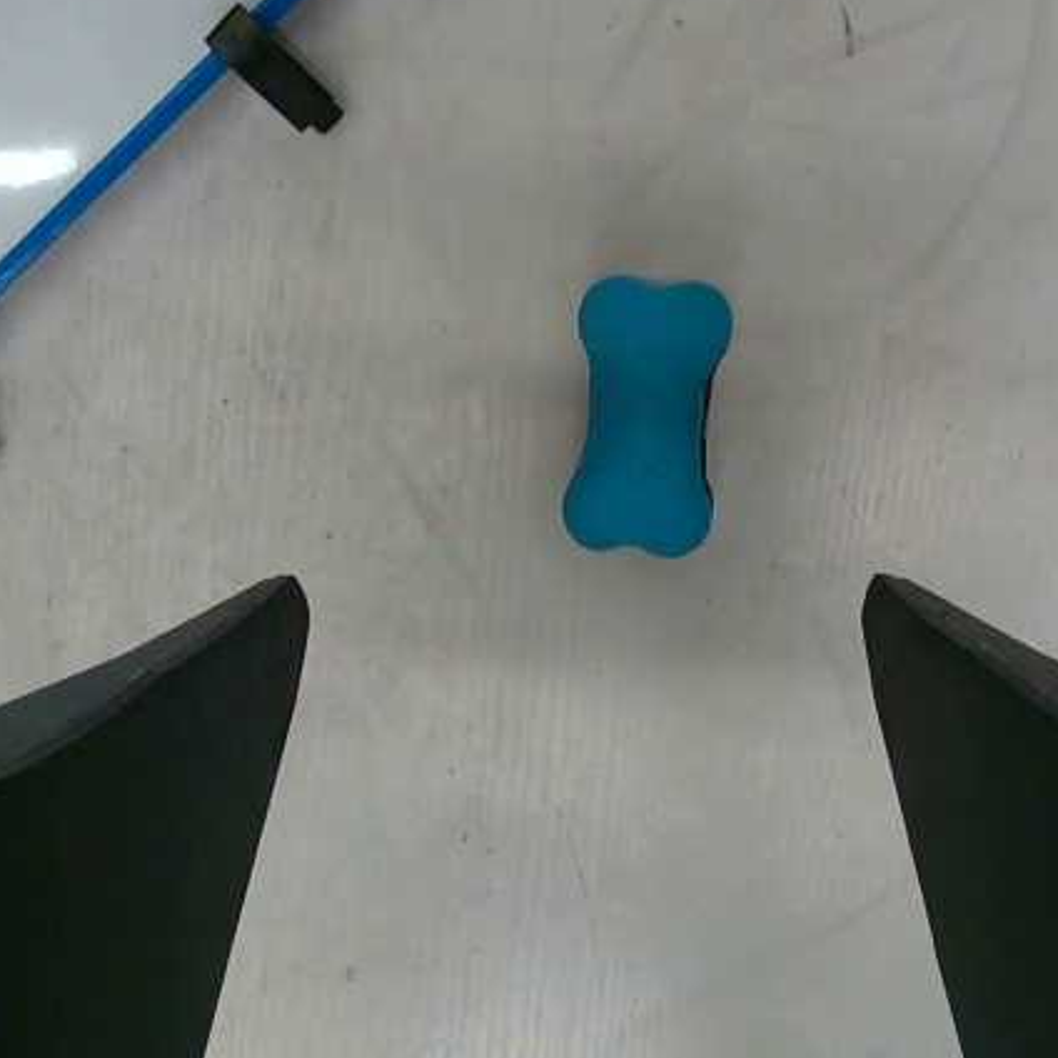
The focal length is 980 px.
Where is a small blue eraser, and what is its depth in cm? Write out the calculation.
Pixel: (655, 340)
Opposite edges: (632, 544), (659, 286)
Span in pixels = sqrt((659 - 632)^2 + (544 - 286)^2) = 259 px
Actual span: about 6.8 cm
Distance from the camera = focal length * actual span / span in pixels = 980 * 6.8 / 259 = 25.7 cm
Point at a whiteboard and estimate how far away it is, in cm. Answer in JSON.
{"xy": [1, 31], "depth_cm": 24.8}
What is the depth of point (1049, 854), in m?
0.09
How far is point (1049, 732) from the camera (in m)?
0.09
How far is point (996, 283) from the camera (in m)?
0.26
